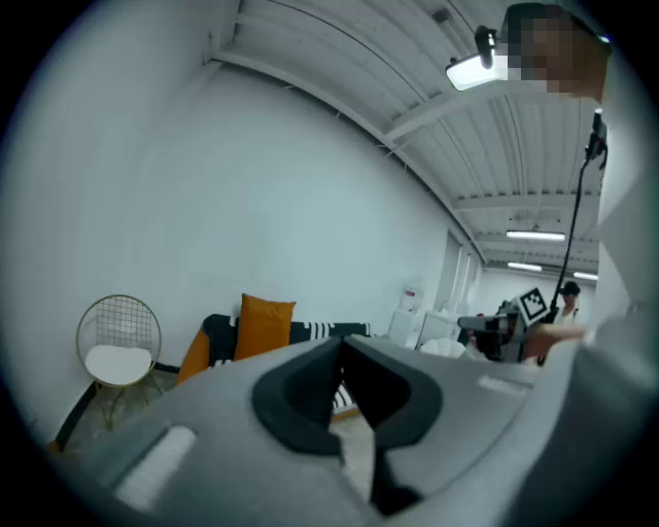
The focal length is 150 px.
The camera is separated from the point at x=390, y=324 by 2.305 metres.
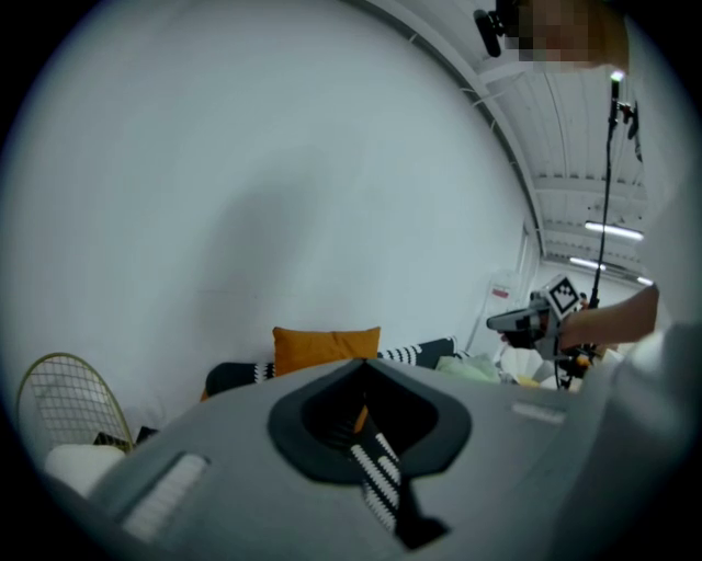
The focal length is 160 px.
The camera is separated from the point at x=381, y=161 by 0.730 metres.
